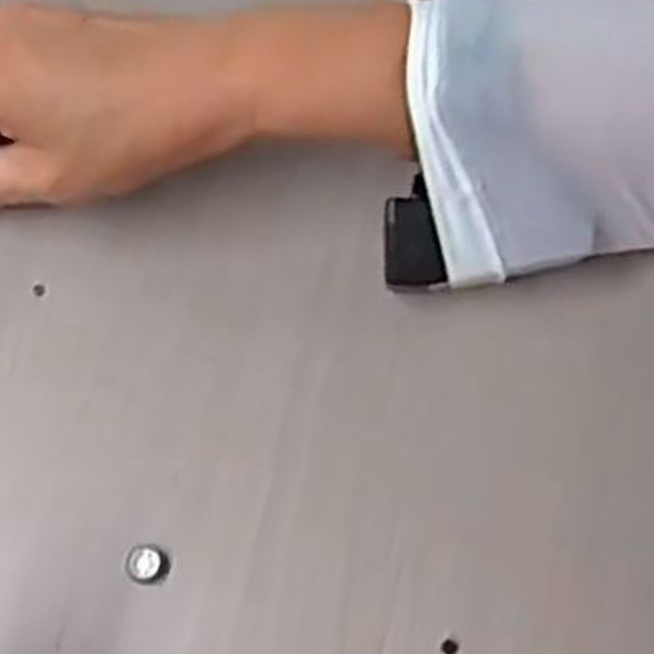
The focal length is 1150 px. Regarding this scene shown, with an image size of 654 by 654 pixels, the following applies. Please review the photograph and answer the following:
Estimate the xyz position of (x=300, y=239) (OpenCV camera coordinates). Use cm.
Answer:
(-0.9, -3.1, 40.1)

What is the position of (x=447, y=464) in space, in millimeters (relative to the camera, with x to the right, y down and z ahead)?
(41, 46, 401)

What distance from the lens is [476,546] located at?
1.293 ft

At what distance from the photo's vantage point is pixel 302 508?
1.291ft

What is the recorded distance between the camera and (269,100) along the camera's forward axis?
1.211 ft

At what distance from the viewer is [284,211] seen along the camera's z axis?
1.317ft

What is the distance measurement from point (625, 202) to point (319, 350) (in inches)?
4.54

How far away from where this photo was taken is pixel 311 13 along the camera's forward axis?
1.253 ft

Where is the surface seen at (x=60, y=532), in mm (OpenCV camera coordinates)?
(-87, 66, 387)

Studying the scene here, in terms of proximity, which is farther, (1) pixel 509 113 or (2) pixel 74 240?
(2) pixel 74 240

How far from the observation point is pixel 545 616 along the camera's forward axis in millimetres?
386

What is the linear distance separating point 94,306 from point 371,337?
0.10 m

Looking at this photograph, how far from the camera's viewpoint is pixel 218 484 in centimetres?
39.4

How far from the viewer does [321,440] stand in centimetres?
39.9

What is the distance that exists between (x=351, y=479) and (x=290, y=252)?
0.261ft

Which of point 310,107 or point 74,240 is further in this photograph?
point 74,240

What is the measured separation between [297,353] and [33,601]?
115mm

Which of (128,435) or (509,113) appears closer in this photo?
(509,113)

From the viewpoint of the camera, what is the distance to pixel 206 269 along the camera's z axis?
1.333ft

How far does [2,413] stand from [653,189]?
232 mm

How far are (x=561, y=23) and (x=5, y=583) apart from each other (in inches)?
10.10
